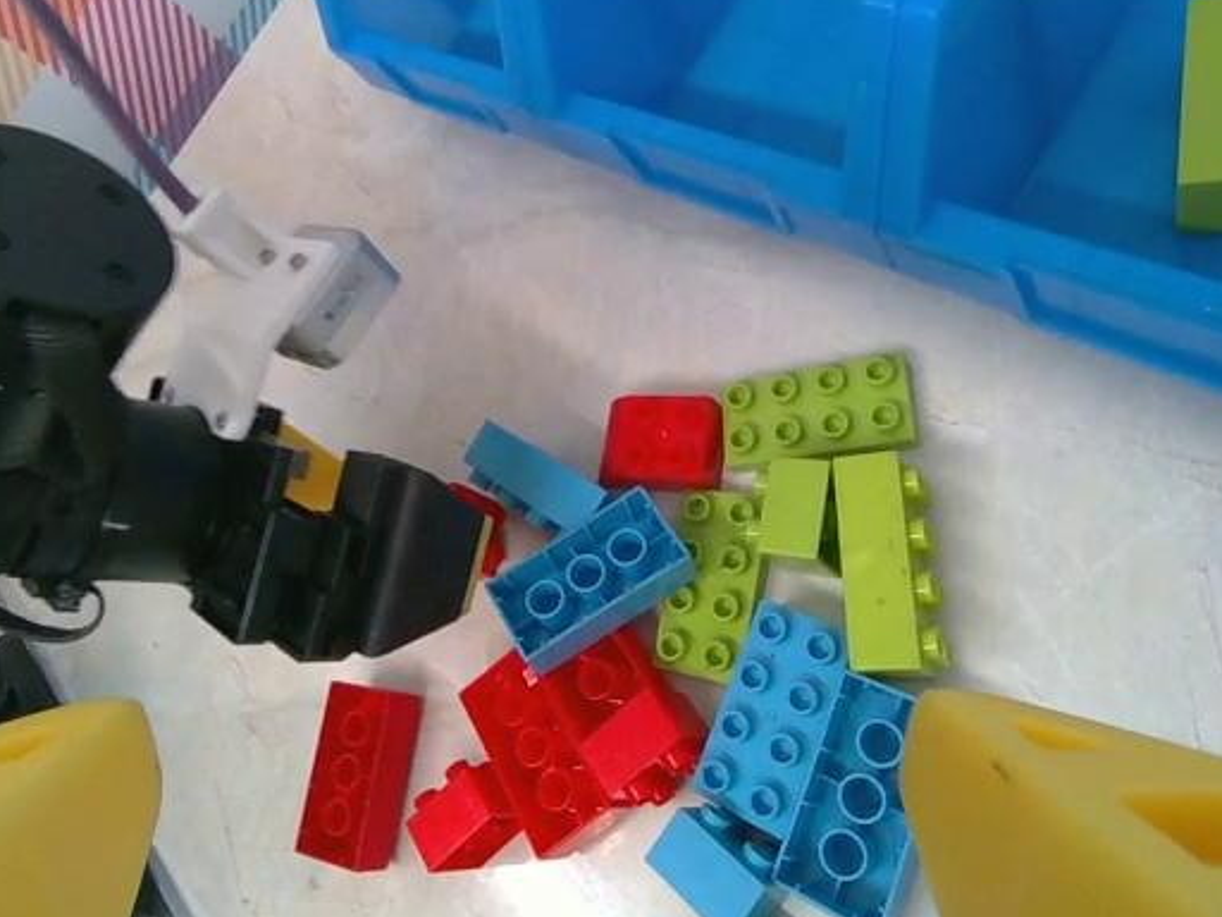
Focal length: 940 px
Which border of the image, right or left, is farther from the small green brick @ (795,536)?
Left
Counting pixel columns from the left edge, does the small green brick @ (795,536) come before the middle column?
No
